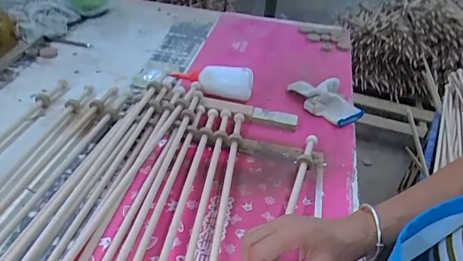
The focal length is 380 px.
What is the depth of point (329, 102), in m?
0.725
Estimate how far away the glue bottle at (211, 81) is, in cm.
76.3
